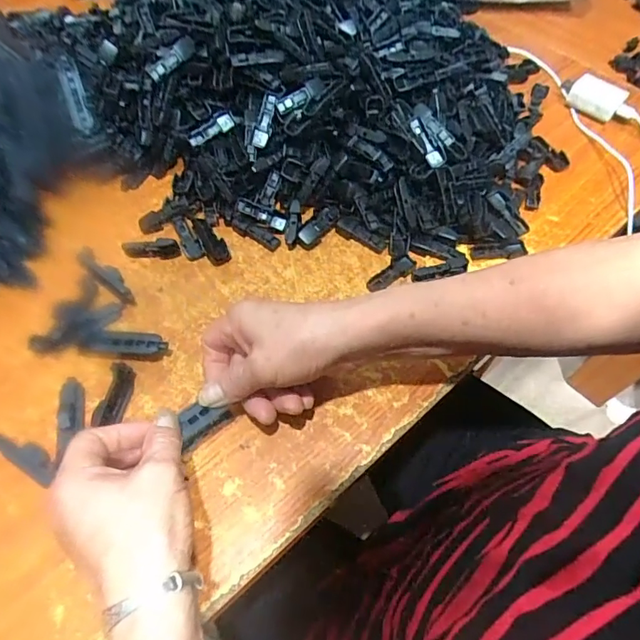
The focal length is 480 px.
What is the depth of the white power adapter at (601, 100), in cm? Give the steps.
Edges: (570, 86), (619, 109)
True size ~ 6.0 cm
Apparent size = sqrt((619 - 570)**2 + (109 - 86)**2) = 54 px
Distance = focal length * true size / apparent size = 480 * 6.0 / 54 = 53.3 cm
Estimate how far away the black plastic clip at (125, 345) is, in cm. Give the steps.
Edges: (82, 341), (169, 348)
True size ~ 7.0 cm
Apparent size = sqrt((169 - 82)**2 + (348 - 341)**2) = 87 px
Distance = focal length * true size / apparent size = 480 * 7.0 / 87 = 38.6 cm
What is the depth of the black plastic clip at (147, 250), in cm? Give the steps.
Edges: (122, 248), (180, 248)
True size ~ 5.3 cm
Apparent size = 180 - 122 = 58 px
Distance = focal length * true size / apparent size = 480 * 5.3 / 58 = 43.9 cm
